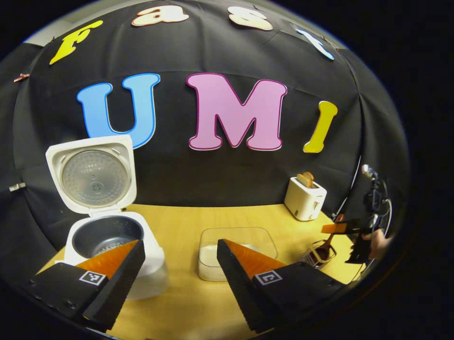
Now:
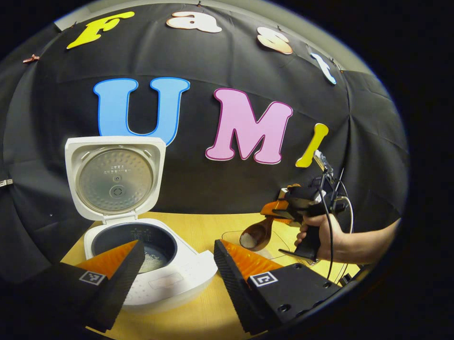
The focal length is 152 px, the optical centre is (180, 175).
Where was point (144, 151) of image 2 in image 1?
[112, 149]
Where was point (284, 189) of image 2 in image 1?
[293, 179]
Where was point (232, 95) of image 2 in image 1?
[207, 79]
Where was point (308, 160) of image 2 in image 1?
[318, 144]
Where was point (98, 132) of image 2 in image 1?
[88, 135]
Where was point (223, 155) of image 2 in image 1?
[209, 143]
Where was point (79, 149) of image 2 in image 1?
[57, 154]
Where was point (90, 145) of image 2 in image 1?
[65, 150]
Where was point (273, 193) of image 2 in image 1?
[282, 183]
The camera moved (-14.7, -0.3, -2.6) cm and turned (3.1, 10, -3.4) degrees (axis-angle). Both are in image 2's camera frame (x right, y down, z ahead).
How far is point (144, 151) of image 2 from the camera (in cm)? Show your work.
In image 1: (112, 149)
Lens distortion: too large to triangulate
Estimated depth ≈ 36.1 cm
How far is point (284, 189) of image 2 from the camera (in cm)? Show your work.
In image 1: (293, 179)
Lens distortion: too large to triangulate
Estimated depth ≈ 68.3 cm
